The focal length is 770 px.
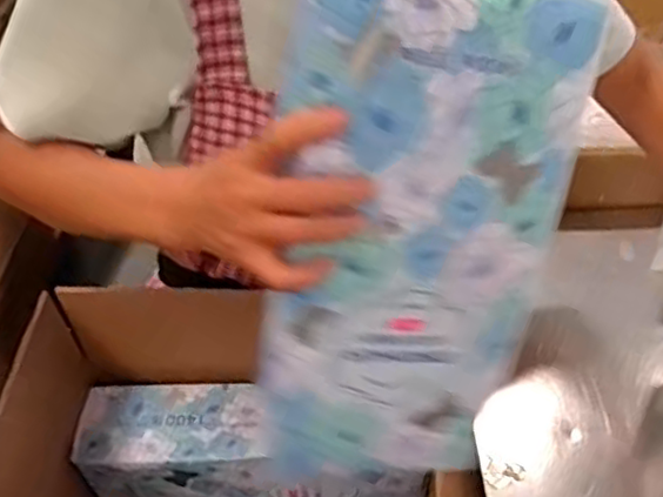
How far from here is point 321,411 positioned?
0.52 metres

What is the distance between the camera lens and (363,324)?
0.49 meters

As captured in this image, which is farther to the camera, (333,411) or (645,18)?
(645,18)

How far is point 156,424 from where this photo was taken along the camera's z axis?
0.77 m

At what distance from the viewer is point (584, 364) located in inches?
32.69

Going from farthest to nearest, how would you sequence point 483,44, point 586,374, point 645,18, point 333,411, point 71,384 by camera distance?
point 645,18 > point 586,374 > point 71,384 > point 333,411 > point 483,44

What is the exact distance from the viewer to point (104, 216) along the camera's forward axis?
1.763 ft

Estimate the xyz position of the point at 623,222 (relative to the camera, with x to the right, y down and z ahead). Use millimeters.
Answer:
(362, -31, 938)

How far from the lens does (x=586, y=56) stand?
42.8cm

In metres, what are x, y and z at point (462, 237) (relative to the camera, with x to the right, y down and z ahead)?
(0.080, -0.005, 0.467)

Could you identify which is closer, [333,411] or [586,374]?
[333,411]

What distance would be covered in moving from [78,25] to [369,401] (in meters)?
0.32

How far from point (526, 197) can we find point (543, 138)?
3.6 centimetres

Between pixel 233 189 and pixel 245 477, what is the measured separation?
0.38 m

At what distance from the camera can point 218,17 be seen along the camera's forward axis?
1.816 feet

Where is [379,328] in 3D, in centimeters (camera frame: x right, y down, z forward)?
(3.2, 5.2, 49.5)

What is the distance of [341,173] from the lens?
439 mm

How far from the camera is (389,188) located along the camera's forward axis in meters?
0.45

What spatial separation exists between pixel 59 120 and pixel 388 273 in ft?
0.88

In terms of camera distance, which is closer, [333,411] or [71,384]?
[333,411]

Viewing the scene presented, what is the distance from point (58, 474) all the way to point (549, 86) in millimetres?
554

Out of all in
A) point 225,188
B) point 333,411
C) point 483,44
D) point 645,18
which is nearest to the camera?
point 483,44

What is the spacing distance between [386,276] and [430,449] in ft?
0.50
